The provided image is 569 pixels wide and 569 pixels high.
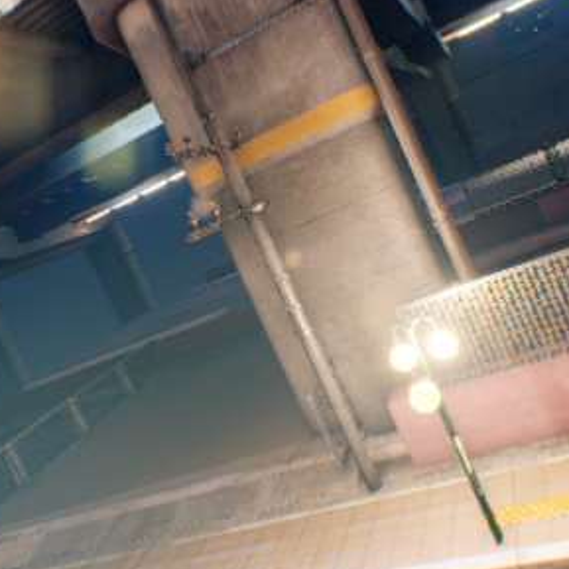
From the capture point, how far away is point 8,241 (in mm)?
36459

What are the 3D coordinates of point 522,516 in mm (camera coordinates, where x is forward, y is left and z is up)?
(7020, -2495, -2421)

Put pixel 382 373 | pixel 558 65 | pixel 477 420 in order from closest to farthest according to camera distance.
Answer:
pixel 477 420
pixel 382 373
pixel 558 65

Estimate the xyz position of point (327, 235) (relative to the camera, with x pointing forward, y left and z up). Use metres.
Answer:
(9.83, -0.65, 0.80)

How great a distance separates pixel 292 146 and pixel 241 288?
83.6 ft

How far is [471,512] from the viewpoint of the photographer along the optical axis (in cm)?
746

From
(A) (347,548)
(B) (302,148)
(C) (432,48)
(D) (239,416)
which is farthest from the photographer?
(C) (432,48)

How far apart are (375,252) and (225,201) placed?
2.55 m

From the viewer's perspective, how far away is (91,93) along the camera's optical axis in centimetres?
1489

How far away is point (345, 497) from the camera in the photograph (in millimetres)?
8935

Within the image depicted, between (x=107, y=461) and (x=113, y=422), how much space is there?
3.47m

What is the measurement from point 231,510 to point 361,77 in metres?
6.80

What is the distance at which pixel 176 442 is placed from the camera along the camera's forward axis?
1388 cm

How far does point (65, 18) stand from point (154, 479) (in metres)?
9.72

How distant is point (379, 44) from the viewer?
18.8m

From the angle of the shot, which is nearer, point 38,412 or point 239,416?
point 239,416

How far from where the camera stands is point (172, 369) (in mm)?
21671

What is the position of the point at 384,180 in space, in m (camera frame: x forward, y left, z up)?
(9.38, -1.47, 1.59)

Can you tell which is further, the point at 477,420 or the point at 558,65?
the point at 558,65

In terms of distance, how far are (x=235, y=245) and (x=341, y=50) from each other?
3.49 meters

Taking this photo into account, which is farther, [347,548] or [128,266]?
[128,266]

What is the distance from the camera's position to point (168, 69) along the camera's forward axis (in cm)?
977

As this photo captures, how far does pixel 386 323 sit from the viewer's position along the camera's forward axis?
32.6 feet
